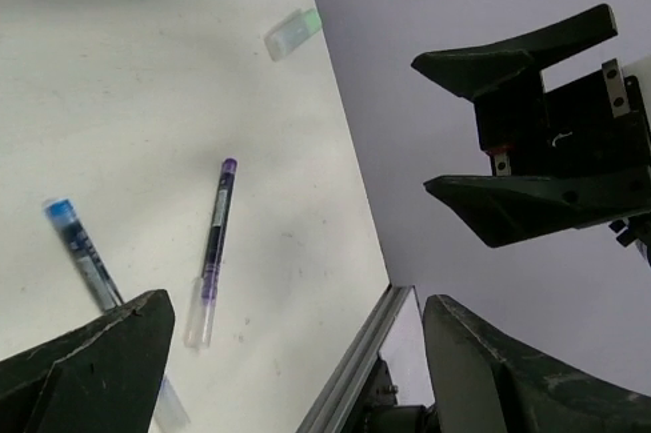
Operator: Which direction, right or left, should a viewer glance to move from the small pale block located at x=287, y=33 over to the blue pen located at x=79, y=253 in this picture?
Robot: left
Operator: If this image is rotated 90 degrees counterclockwise, would the purple pen located at x=214, y=251 end up below or above the gripper?
Robot: below
Operator: Moving leftward in the image from the blue pen located at x=79, y=253, is the gripper heading toward or away from the small pale block located at x=287, y=33?
Robot: away from
Operator: Suppose the purple pen located at x=214, y=251 were carried across to the other side of the gripper. Would the gripper then be to the right of it, as the camera sees it?
Robot: no
